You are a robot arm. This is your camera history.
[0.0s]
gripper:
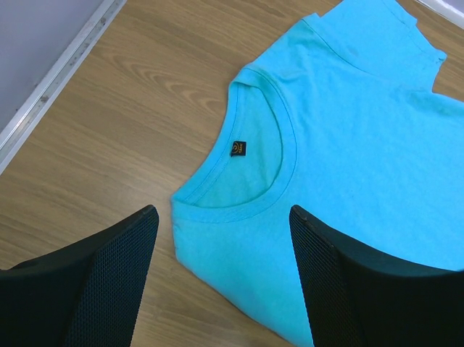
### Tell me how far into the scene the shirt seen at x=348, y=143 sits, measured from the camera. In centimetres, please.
35.4 centimeters.

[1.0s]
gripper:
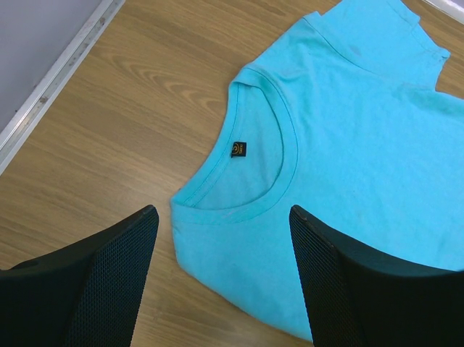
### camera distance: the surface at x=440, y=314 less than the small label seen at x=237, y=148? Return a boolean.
True

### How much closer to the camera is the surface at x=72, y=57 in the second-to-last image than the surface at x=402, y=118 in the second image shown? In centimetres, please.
5.0 centimeters.

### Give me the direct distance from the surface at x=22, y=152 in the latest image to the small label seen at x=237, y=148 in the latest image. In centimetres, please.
21.8 centimeters.

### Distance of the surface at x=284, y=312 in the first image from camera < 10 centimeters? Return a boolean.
False

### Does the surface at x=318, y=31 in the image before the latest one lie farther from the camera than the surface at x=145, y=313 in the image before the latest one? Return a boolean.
True

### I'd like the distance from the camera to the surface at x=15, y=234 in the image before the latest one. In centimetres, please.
26.6 centimeters.

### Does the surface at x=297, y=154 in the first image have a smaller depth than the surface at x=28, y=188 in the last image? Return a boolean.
False

